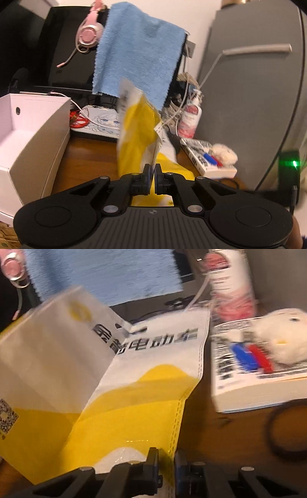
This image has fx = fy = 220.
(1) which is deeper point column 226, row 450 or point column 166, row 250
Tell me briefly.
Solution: Point column 166, row 250 is the more distant one.
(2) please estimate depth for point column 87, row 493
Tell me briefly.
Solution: It's roughly 7.2 cm from the lens.
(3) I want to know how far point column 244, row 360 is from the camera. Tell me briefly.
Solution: Around 21.3 cm.
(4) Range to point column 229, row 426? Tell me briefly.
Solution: Its depth is about 19.1 cm.
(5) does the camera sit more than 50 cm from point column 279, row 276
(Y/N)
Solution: N
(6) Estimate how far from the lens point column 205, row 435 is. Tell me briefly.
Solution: Its depth is about 19.4 cm.
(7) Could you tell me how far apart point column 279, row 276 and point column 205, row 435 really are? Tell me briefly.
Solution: The distance is about 30.1 cm.
